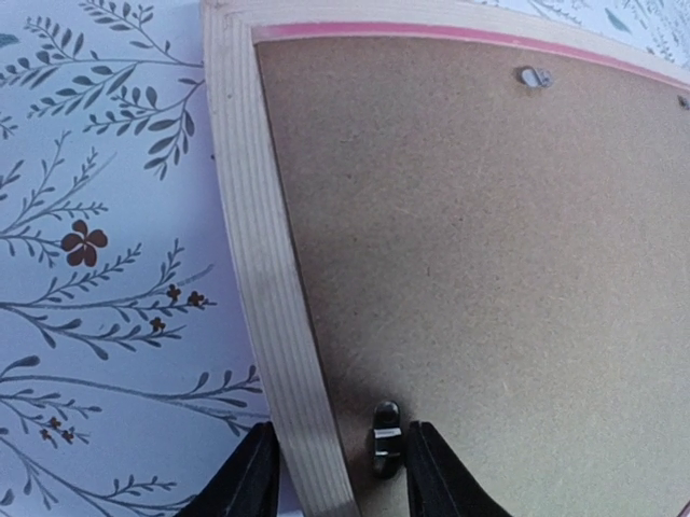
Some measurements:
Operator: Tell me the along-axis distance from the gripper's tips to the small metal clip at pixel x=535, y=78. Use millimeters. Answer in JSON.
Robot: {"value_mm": 80}
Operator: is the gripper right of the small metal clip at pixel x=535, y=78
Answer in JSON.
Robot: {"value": false}
